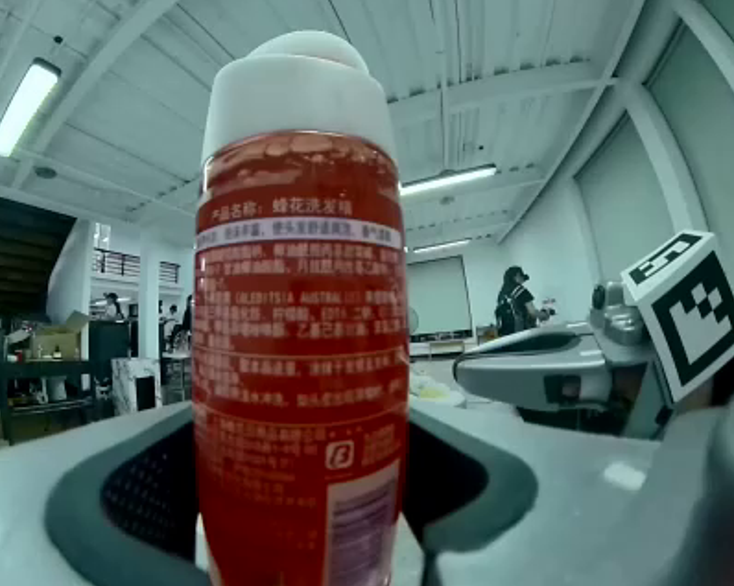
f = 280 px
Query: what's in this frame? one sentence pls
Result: A wrist or gripper camera view of a red bottle with a white cap and Chinese text on its label, up close between the gripper jaws, with a workshop-like room and a few people behind it.
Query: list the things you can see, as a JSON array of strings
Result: ["red bottle with white cap", "gripper jaws", "grey device with a black-and-white marker cube", "people", "ceiling lights", "staircase", "railing", "shelving with boxes"]
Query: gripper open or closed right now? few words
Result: Open, around the item
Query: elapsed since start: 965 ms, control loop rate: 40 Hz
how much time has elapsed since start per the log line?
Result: 965 ms have elapsed since start.
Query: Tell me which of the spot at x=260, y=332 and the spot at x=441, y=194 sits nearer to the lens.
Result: Weighing the spot at x=260, y=332 against the spot at x=441, y=194 for camera distance, the nearer is the spot at x=260, y=332.
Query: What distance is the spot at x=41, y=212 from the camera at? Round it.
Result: The spot at x=41, y=212 is at a depth of 1.9 meters.
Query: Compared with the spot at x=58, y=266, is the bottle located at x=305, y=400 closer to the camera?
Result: yep
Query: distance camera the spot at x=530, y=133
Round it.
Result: The estimated depth of the spot at x=530, y=133 from the camera is 2.7 meters.
